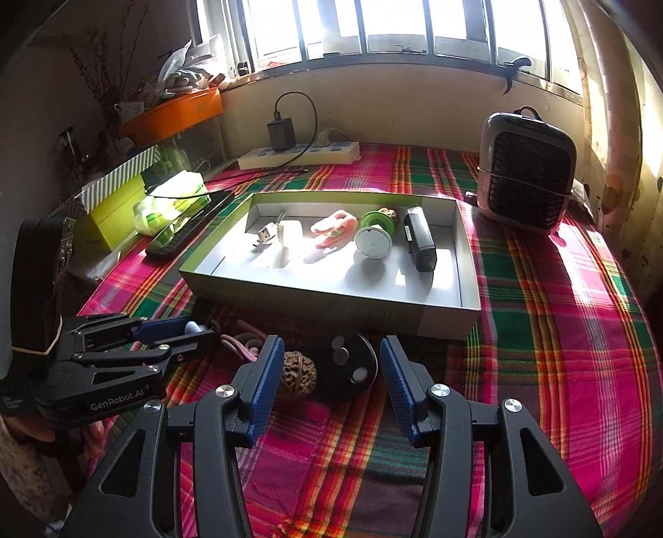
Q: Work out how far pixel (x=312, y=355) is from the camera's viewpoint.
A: 6.5 inches
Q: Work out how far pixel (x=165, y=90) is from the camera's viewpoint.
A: 13.3 inches
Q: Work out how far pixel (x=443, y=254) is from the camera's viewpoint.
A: 8.8 inches
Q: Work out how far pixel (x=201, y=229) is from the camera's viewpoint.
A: 12.9 inches
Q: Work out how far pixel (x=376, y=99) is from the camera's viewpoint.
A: 17.4 inches
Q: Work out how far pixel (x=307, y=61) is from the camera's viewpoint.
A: 16.3 inches
